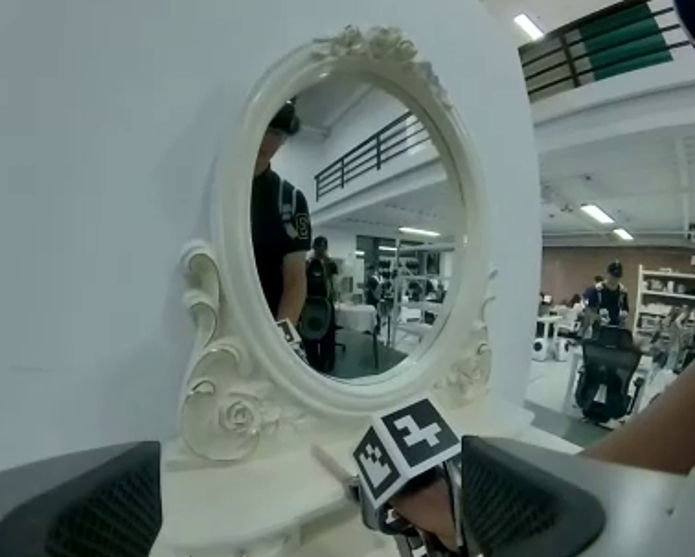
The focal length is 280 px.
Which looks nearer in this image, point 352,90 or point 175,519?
point 175,519

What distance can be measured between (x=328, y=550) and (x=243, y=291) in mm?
388

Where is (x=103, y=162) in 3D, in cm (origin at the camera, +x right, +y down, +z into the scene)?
(-31.4, -16.4, 27.6)

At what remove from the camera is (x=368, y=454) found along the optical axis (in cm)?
22.0

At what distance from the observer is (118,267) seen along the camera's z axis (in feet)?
0.956

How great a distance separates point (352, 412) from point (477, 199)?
517 mm

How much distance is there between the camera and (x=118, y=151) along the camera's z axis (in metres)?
0.284

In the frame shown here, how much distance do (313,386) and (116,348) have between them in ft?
0.946

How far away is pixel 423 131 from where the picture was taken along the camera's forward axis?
1.858 ft

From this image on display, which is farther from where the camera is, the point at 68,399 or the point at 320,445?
the point at 320,445

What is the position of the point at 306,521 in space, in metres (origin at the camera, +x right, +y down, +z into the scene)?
(-0.044, 0.302, 0.269)

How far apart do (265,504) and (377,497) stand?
17.5cm

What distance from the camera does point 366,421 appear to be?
18.35 inches

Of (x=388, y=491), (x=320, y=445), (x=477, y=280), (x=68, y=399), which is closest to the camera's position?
(x=388, y=491)

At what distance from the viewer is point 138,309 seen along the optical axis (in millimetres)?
303

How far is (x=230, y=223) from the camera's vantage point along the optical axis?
34.3cm

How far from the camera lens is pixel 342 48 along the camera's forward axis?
40.4 cm

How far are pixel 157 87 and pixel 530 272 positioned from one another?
40.39 inches

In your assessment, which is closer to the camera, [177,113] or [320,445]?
[177,113]

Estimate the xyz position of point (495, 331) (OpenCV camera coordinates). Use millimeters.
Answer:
(401, 136, 704)

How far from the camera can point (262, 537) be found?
23.8 cm

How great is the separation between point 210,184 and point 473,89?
71.7cm

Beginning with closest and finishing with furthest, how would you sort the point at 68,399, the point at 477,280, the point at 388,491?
the point at 388,491 → the point at 68,399 → the point at 477,280
